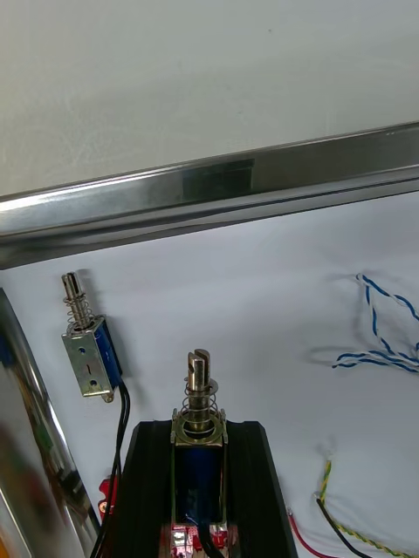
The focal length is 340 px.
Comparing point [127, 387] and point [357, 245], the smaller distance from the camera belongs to point [357, 245].
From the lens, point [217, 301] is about 14.3 centimeters away.
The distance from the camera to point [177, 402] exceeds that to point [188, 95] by 3.5 centimeters.
